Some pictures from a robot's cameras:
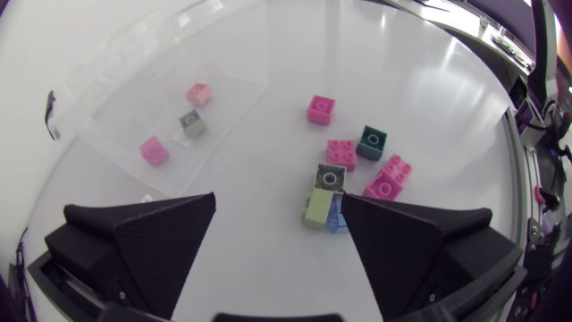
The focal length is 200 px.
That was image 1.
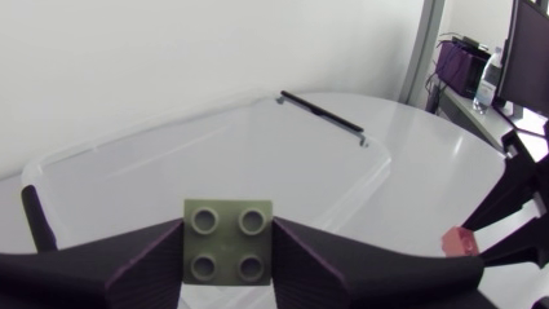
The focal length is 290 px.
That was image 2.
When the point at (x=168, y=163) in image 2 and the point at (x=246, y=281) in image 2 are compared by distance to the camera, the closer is the point at (x=246, y=281) in image 2.
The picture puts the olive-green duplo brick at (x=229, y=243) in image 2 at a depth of 9.6 centimeters.
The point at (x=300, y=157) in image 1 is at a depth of 24.3 centimeters.
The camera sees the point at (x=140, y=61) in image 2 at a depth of 46.6 centimeters.
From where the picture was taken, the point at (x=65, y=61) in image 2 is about 36.4 centimeters away.
